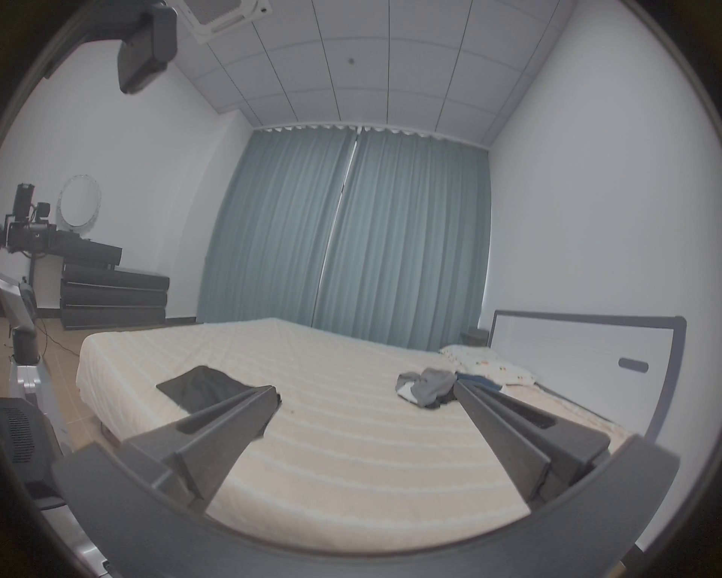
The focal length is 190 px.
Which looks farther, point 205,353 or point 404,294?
point 404,294

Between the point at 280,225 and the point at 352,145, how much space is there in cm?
131.1

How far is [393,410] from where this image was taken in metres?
0.570

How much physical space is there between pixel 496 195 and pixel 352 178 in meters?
1.620

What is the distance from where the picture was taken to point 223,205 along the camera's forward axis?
7.051ft

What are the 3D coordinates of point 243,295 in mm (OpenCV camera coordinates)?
(-1346, 70, 2053)

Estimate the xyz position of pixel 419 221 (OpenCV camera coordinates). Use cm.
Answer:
(61.0, -70.3, 193.1)

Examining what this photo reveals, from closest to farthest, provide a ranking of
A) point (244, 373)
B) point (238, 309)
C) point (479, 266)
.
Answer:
point (244, 373), point (479, 266), point (238, 309)

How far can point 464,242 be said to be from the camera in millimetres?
1881

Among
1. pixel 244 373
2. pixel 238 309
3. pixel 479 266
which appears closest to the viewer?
pixel 244 373

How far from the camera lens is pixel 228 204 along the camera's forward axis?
7.072 ft

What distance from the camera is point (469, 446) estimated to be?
396 mm

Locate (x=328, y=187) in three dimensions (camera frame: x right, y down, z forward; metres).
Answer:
(-0.355, -1.141, 2.032)

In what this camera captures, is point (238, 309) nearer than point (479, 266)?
No

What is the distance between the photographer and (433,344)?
1.860 m

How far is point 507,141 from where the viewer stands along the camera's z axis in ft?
4.757

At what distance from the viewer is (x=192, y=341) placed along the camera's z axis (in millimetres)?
682

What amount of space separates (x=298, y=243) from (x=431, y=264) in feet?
4.609

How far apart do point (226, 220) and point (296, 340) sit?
2031 millimetres

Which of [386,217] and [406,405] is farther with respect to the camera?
[386,217]

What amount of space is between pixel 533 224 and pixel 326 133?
2.516 m

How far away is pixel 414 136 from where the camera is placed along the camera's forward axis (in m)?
2.010

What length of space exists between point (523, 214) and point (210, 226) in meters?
3.387
